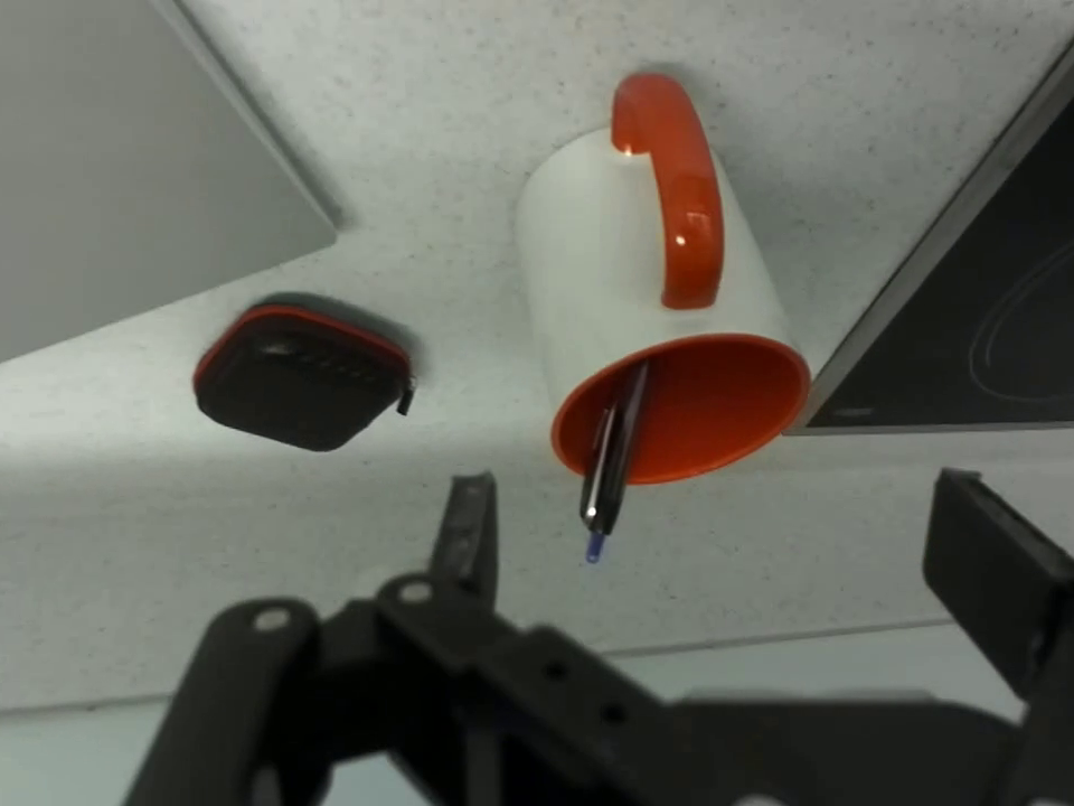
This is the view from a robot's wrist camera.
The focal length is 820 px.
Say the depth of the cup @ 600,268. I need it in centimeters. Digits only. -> 24.6
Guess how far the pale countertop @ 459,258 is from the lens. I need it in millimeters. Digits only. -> 322
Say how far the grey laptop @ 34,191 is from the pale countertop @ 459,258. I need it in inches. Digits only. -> 5.5
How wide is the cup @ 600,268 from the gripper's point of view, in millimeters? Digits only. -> 75
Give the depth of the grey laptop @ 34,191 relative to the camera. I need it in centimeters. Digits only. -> 24.5
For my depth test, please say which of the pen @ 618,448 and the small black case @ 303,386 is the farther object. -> small black case
